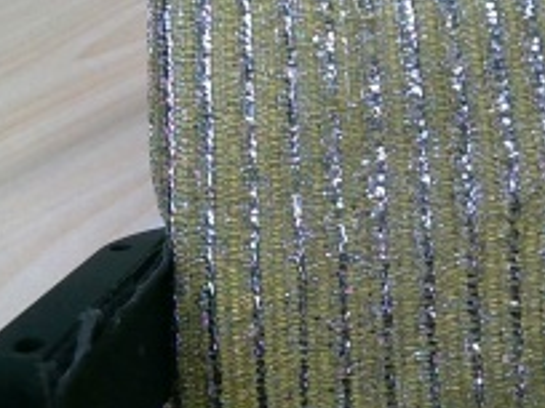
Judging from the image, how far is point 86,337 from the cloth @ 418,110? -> 5.1 centimetres
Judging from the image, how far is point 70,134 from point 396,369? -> 15.7 centimetres
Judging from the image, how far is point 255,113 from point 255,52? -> 0.9 centimetres
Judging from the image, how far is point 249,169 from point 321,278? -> 1.8 centimetres
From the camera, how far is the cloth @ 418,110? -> 8.1 centimetres
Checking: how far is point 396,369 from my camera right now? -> 7.7 centimetres
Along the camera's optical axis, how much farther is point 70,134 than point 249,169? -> 12.0 centimetres
